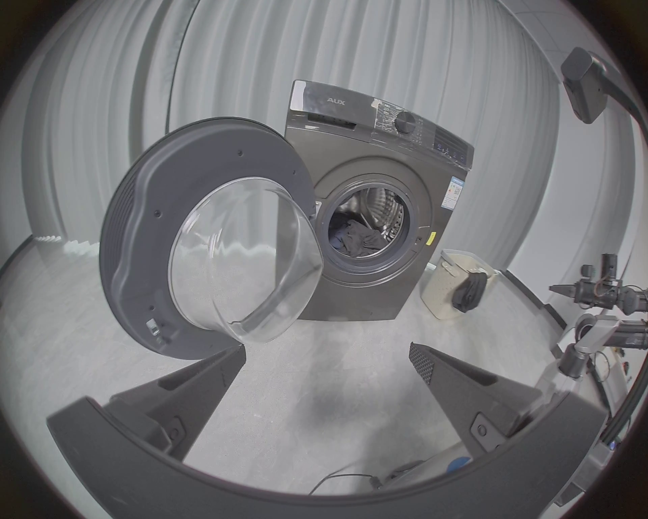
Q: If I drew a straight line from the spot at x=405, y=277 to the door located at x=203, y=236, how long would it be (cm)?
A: 69.4
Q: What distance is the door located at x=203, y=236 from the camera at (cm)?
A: 19.1
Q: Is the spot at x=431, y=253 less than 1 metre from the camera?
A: yes
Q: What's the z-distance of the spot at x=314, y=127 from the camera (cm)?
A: 36.9
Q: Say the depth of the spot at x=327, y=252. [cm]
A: 58.1
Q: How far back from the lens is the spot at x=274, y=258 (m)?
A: 0.365
